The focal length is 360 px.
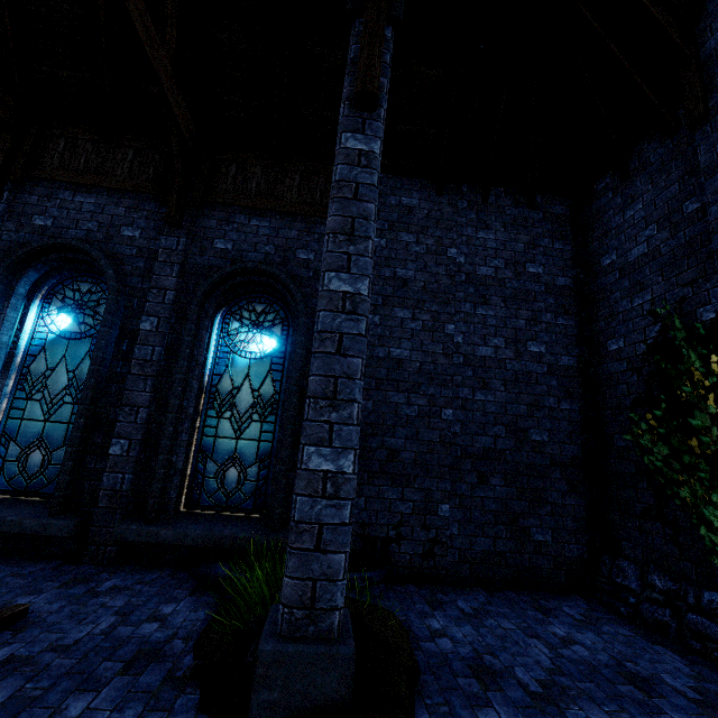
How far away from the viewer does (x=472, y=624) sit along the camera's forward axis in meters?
4.25

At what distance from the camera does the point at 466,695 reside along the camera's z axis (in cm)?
298

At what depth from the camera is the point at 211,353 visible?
6.23m

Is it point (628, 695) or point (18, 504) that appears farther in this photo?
point (18, 504)

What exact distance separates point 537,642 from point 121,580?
5031 mm

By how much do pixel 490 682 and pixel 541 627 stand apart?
5.21ft

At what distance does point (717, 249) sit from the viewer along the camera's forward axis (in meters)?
4.17

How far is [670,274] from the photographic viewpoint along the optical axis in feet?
16.6

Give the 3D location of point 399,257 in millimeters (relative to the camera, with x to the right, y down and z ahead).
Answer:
(750, -1859, 6574)

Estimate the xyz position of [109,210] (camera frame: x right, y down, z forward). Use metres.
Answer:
(-4.33, -2.58, 6.23)

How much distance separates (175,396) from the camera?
5.38 m

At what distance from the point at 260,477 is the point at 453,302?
4481 millimetres

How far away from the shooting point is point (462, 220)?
6.89 meters

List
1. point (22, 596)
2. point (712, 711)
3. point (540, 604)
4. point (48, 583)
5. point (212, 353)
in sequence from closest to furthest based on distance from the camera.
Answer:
point (712, 711) < point (22, 596) < point (48, 583) < point (540, 604) < point (212, 353)

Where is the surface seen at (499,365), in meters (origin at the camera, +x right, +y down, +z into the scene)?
(2.47, 0.11, 6.29)

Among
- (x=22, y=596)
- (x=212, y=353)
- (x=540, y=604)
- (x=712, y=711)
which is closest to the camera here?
(x=712, y=711)

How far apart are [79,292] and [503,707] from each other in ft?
26.1

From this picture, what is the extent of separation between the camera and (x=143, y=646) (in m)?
3.23

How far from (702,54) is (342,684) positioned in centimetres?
797

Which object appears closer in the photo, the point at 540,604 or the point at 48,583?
the point at 48,583

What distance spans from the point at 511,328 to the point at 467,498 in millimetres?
3054

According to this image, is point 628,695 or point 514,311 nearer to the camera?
point 628,695

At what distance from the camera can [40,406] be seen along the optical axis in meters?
5.78
